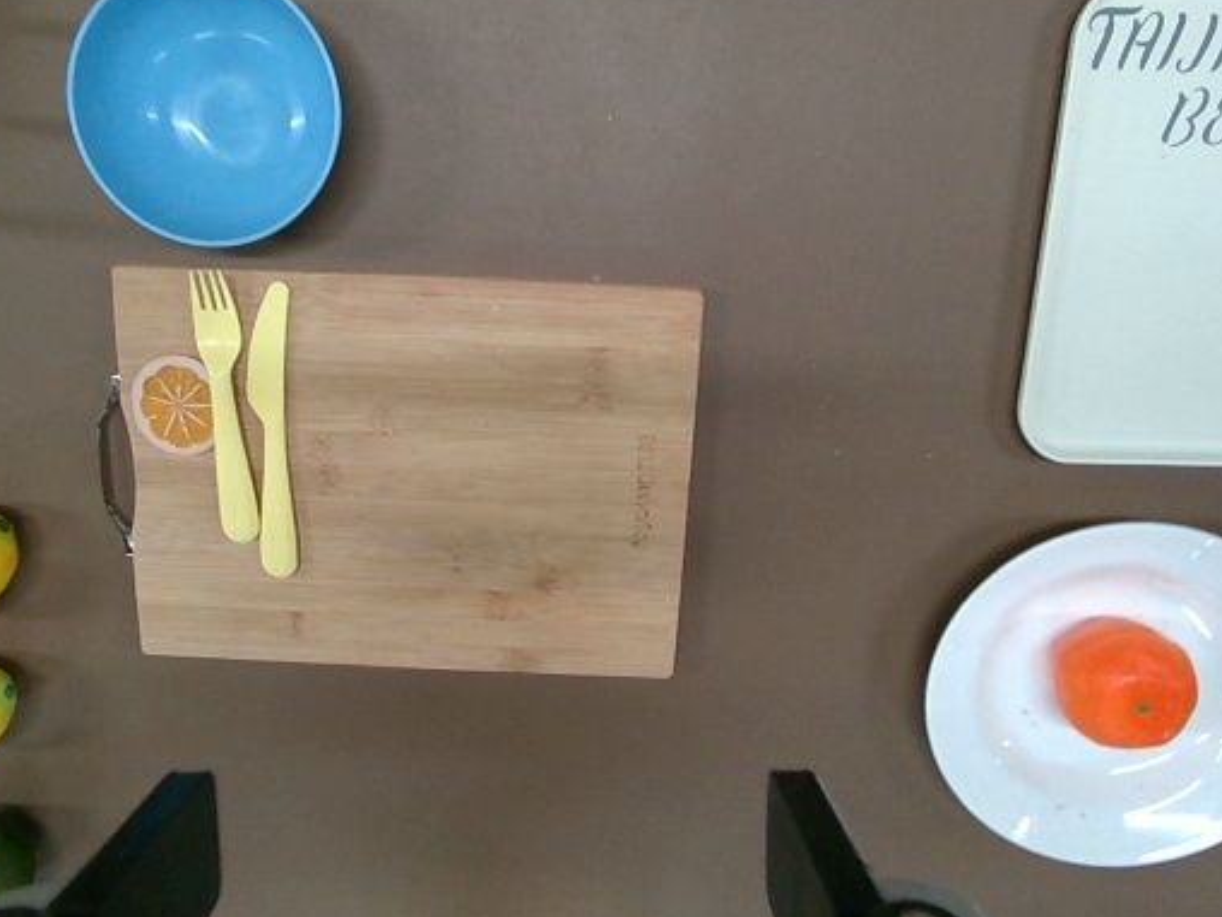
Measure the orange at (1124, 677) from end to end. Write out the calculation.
Real size: about 7.4 cm
Edge pixels: (1124, 619), (1124, 747)
Apparent size = 747 - 619 = 128 px
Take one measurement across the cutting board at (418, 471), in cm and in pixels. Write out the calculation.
Real size: about 32.2 cm
Edge pixels: (134, 458), (689, 484)
Apparent size = sqrt((689 - 134)^2 + (484 - 458)^2) = 556 px
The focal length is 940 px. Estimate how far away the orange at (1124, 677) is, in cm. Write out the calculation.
Depth = focal length * real size / apparent size = 940 * 7.4 / 128 = 54.3 cm
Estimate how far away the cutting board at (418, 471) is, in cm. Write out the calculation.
Depth = focal length * real size / apparent size = 940 * 32.2 / 556 = 54.4 cm
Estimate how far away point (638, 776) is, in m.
0.602
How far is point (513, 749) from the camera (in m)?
0.597
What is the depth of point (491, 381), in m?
0.526
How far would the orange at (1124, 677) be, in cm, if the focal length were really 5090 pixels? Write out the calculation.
Depth = focal length * real size / apparent size = 5090 * 7.4 / 128 = 294.3 cm
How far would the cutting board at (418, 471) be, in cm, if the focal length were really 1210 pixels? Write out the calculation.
Depth = focal length * real size / apparent size = 1210 * 32.2 / 556 = 70.1 cm
